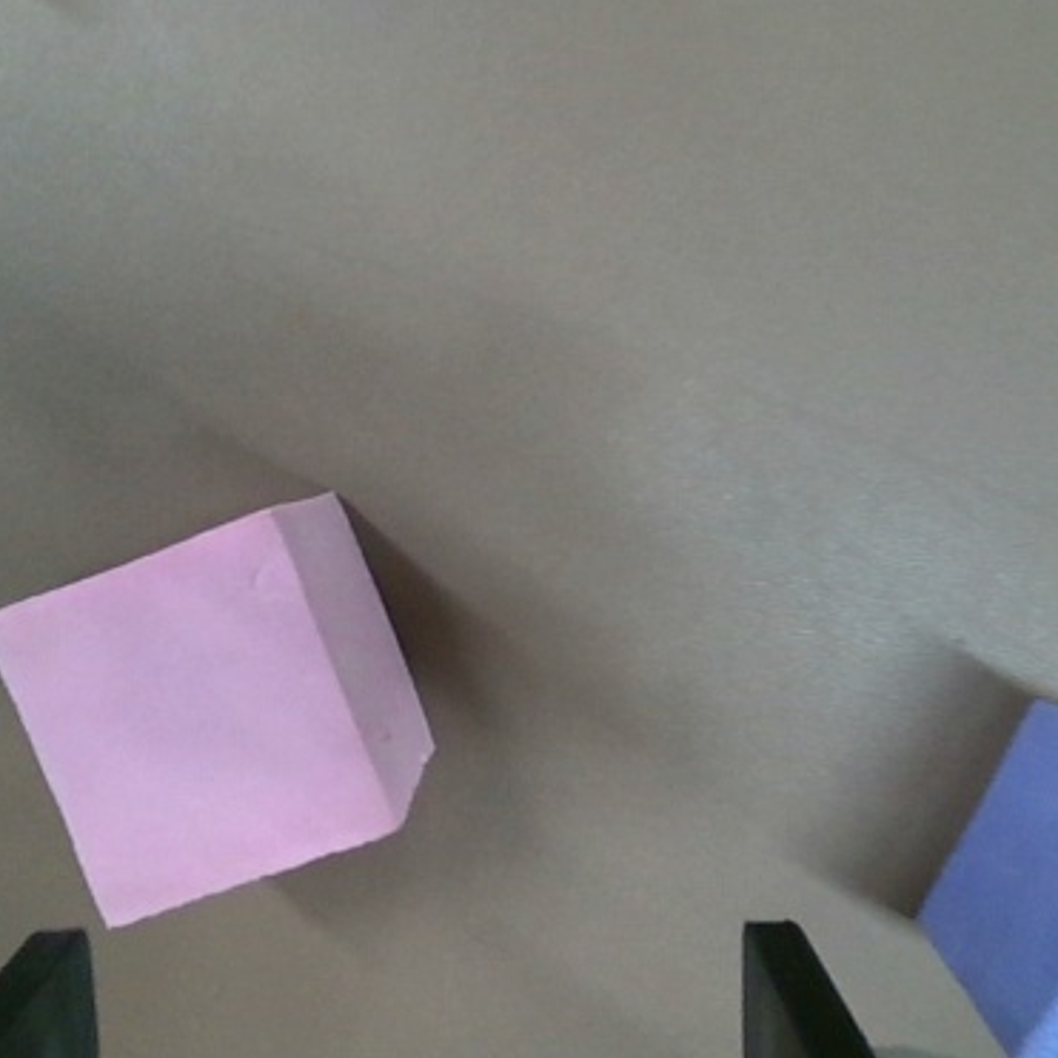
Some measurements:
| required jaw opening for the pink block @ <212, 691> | 0.075 m |
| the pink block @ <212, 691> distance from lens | 0.197 m |
